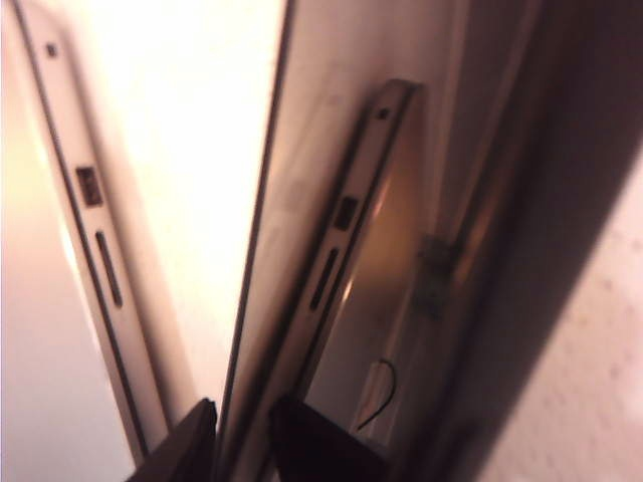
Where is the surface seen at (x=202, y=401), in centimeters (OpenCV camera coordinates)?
(-2.5, 3.3, 9.2)

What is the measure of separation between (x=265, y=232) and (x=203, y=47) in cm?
5.0

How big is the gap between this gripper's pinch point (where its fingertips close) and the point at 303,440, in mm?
16

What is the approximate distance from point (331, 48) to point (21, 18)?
10.2cm

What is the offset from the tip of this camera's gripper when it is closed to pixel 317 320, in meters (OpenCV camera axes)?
(0.007, -0.018, 0.011)

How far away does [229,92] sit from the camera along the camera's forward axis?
0.380 ft

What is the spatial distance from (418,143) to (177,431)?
0.074m

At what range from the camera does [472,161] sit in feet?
0.299

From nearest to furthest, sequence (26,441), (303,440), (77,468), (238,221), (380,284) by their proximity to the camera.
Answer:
(303,440) → (380,284) → (238,221) → (77,468) → (26,441)

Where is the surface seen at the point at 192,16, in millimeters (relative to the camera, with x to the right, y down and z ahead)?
(-35, -57, 118)

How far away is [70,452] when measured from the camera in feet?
0.595

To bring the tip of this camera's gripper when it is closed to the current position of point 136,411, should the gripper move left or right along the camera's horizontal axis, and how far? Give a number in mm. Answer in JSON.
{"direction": "left", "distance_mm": 52}

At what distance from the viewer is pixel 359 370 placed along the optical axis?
10.8cm

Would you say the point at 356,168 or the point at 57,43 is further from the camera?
the point at 57,43

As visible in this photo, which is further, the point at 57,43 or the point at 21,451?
the point at 21,451

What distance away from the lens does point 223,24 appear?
112mm

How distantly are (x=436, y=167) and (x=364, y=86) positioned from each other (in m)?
0.023

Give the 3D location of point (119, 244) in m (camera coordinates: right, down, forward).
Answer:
(-0.069, 0.002, 0.152)

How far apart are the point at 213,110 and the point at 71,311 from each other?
0.282 feet

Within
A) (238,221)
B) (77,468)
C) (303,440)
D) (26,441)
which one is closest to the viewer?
(303,440)

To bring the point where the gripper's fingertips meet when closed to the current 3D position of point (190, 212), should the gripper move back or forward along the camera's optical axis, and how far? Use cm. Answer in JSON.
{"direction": "forward", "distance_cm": 4.1}

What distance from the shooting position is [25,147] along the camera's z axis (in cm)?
14.6

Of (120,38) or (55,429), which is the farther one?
(55,429)

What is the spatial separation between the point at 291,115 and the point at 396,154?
28 mm

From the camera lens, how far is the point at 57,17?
0.475 feet

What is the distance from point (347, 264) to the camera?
0.330 ft

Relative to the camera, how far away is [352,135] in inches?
4.09
